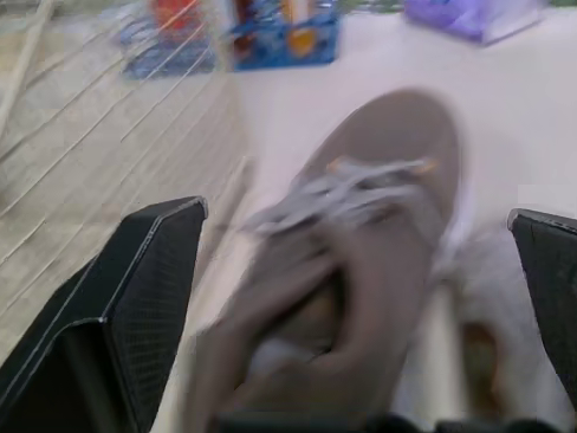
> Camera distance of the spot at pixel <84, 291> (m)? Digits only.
0.066
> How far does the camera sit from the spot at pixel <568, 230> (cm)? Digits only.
8.0
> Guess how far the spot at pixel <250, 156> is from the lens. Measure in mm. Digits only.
343
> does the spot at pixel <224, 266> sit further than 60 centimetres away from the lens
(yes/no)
no
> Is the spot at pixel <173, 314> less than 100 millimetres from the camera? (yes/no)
yes
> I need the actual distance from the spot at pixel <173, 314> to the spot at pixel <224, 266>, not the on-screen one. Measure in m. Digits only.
0.169
